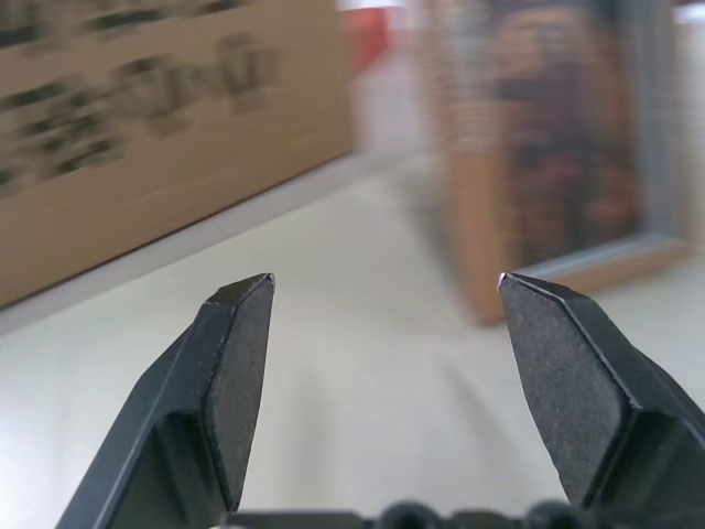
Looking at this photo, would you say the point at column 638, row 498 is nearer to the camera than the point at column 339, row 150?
yes
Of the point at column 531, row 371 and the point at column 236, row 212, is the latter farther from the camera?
yes
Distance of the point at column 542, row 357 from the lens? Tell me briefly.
Maybe 83 millimetres.
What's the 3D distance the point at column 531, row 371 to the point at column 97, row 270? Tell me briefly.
~218 millimetres
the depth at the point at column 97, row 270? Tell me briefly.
Estimated at 225 millimetres.
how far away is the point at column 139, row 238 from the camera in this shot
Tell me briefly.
220 millimetres from the camera.
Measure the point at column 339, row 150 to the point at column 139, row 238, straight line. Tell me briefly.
Somewhere around 116 millimetres.
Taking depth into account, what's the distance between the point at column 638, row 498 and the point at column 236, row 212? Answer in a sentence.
They're about 233 millimetres apart.
